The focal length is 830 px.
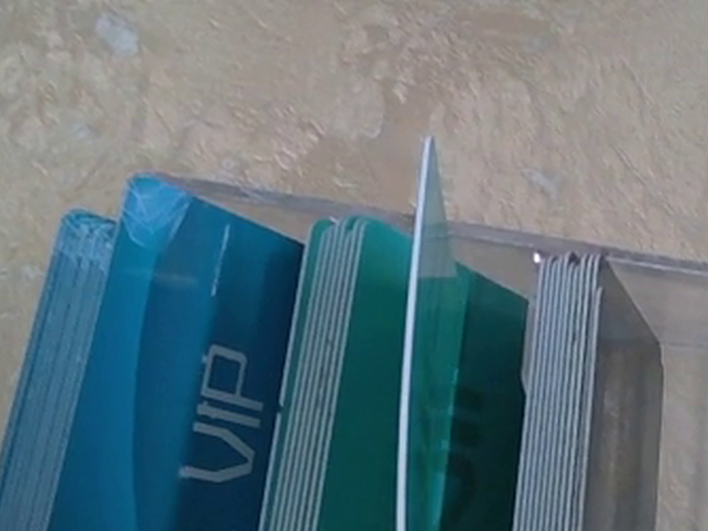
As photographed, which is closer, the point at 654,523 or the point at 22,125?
the point at 654,523

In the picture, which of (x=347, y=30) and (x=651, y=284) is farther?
(x=347, y=30)

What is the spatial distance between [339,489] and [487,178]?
0.335ft

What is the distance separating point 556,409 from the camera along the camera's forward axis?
119 mm

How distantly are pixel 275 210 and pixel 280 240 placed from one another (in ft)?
0.219

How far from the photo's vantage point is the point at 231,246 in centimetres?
13.0

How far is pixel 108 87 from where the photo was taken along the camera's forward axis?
0.219m

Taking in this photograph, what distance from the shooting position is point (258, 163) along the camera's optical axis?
0.674 feet

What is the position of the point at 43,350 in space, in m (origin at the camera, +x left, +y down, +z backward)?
(0.043, 0.012, -0.116)

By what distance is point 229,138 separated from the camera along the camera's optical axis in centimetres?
20.9

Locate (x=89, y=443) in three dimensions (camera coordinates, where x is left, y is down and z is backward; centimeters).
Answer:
(3.6, 2.4, -11.2)

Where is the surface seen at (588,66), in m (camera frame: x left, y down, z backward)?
(-0.057, -0.048, -0.201)

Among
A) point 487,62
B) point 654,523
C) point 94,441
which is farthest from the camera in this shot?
point 487,62

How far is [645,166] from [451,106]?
0.048 m

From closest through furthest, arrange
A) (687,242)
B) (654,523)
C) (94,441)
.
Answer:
(94,441)
(654,523)
(687,242)

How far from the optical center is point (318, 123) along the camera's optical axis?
0.207 m

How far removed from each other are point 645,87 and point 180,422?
0.455 ft

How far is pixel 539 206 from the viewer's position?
0.626ft

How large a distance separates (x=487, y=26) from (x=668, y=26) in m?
0.044

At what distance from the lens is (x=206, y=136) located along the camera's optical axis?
0.210 metres

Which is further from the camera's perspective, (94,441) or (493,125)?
(493,125)

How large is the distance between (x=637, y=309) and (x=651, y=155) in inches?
1.52

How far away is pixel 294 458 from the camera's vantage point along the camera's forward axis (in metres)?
0.115
